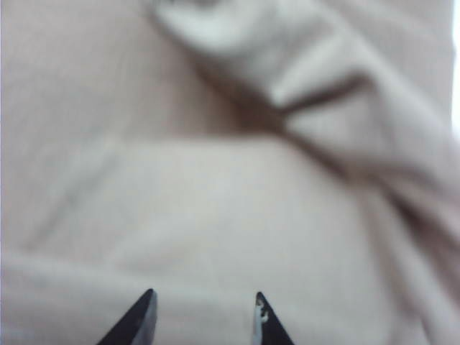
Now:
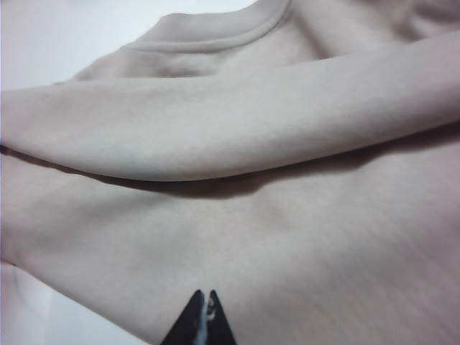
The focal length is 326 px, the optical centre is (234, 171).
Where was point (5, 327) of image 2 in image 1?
out of view
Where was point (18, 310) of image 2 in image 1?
out of view
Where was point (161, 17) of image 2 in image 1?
out of view
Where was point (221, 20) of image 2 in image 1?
out of view
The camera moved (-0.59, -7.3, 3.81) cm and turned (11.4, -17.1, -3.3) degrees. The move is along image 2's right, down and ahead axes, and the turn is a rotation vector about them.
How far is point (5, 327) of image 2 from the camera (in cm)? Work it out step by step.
Same point in image 1: out of view, so can't triangulate
Depth by eye ≈ 31.4 cm
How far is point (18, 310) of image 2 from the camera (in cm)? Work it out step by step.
Same point in image 1: out of view, so can't triangulate
Depth by eye ≈ 30.8 cm
